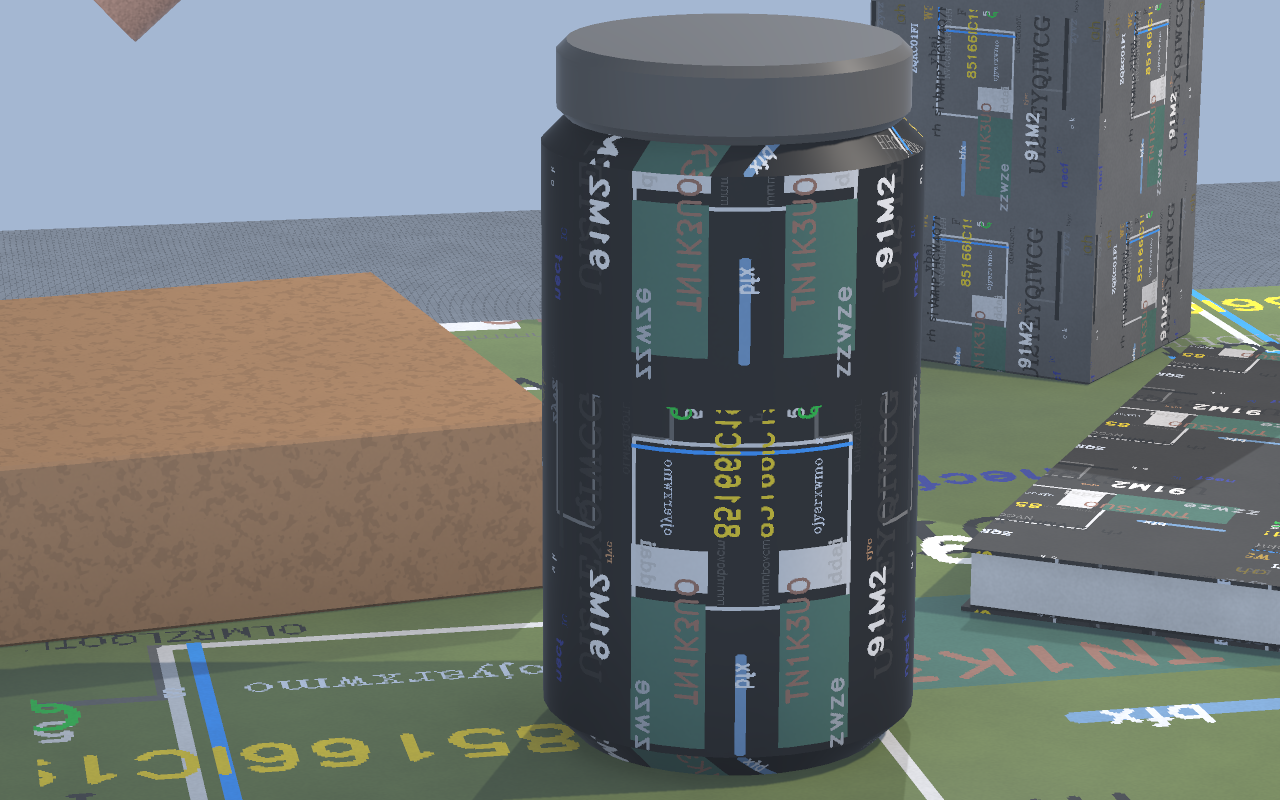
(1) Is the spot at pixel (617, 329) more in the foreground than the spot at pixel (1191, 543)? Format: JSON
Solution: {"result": true}
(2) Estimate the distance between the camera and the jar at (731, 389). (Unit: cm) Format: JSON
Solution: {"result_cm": 65.9}
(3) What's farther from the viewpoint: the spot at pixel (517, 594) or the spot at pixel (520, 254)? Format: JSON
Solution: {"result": "spot at pixel (520, 254)"}
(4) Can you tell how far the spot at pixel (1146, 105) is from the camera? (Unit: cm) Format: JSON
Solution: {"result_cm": 98.8}
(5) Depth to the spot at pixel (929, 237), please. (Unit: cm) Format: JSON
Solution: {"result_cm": 99.7}
